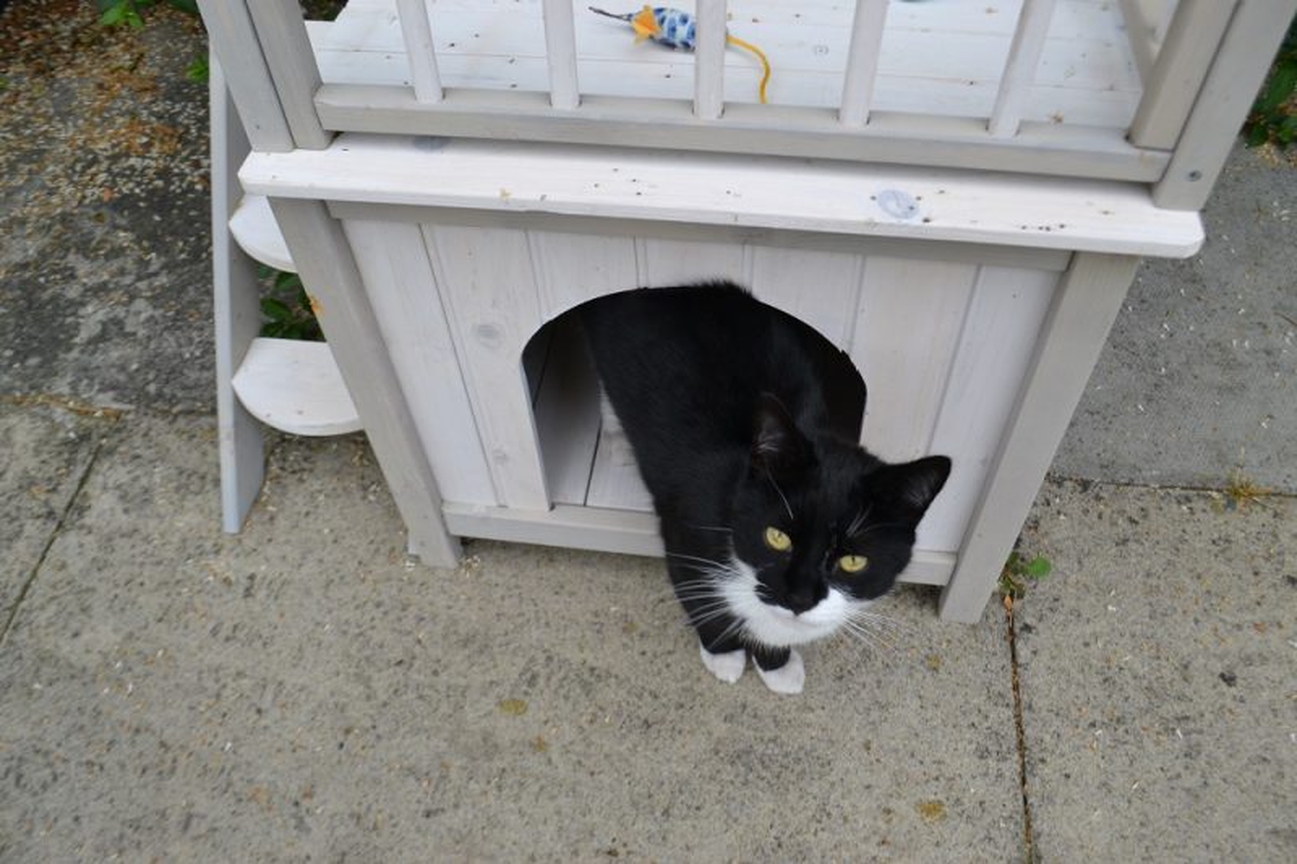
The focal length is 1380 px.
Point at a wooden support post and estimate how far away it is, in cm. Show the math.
Position in the image: (231, 315)
Edges: (214, 55), (237, 532)
Size in pixels = sqrt((237 - 214)^2 + (532 - 55)^2) = 478 px
Real size: about 43.7 cm
Distance = focal length * real size / size in pixels = 1380 * 43.7 / 478 = 126.2 cm
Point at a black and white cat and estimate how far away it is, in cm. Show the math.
Position in the image: (754, 469)
Edges: (667, 290), (835, 631)
Size in pixels = sqrt((835 - 667)^2 + (631 - 290)^2) = 380 px
Real size: about 28.7 cm
Distance = focal length * real size / size in pixels = 1380 * 28.7 / 380 = 104.2 cm
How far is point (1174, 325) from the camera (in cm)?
142.1
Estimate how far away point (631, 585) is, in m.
1.244
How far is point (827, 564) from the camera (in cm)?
95.5
